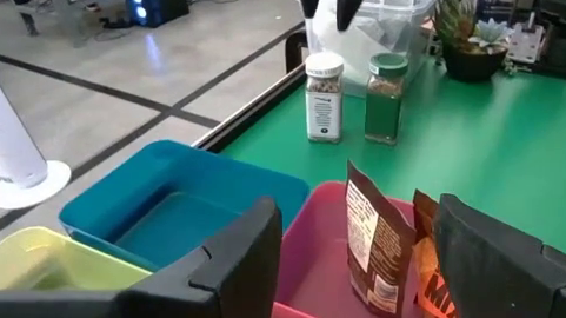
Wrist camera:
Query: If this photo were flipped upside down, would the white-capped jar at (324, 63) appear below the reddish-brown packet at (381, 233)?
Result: Yes
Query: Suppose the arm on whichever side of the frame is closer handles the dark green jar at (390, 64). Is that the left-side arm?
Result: No
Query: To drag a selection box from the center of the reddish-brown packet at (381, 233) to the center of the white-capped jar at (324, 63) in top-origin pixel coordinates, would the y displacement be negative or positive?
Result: Negative
